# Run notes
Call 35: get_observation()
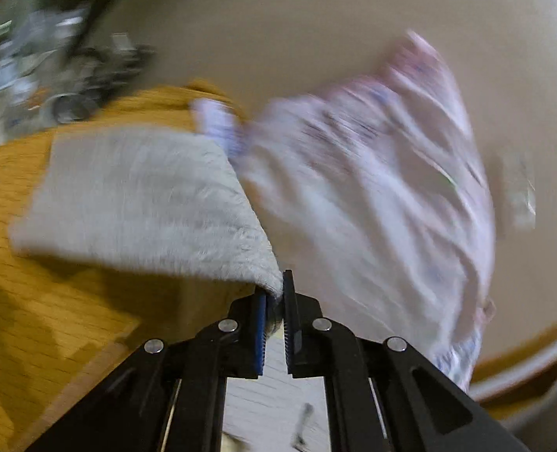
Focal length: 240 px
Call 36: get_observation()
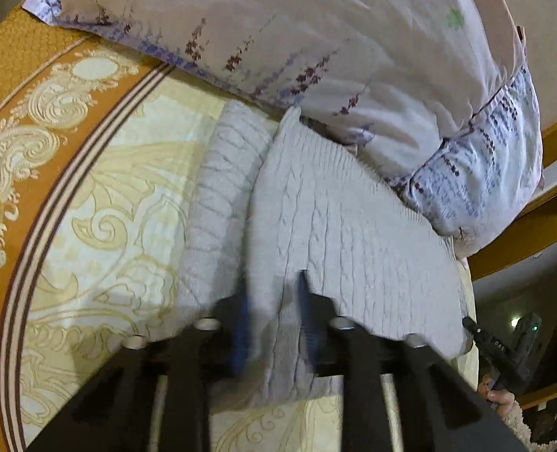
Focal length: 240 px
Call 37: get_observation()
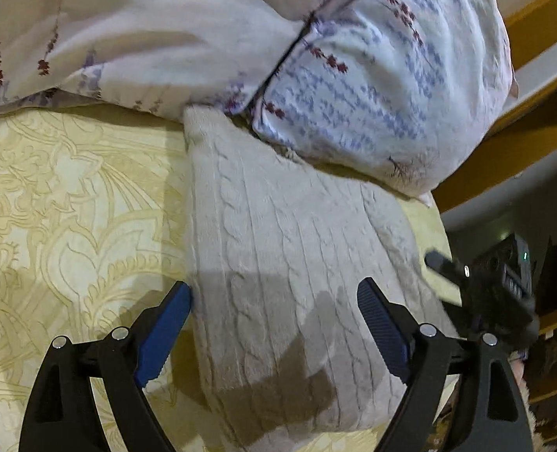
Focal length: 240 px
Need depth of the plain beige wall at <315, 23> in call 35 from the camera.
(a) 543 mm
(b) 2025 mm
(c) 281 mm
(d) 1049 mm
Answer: c
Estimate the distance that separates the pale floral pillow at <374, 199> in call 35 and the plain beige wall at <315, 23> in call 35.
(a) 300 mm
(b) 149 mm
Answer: a
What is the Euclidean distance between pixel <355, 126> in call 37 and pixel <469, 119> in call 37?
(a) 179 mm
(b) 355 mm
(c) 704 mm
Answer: a
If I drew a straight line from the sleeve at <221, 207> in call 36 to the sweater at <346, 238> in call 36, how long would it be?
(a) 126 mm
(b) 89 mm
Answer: b
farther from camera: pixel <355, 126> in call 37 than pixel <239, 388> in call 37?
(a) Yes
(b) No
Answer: a
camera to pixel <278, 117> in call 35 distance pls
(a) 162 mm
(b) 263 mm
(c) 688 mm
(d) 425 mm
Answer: b
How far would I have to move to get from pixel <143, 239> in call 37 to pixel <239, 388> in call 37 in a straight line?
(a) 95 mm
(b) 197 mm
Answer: a
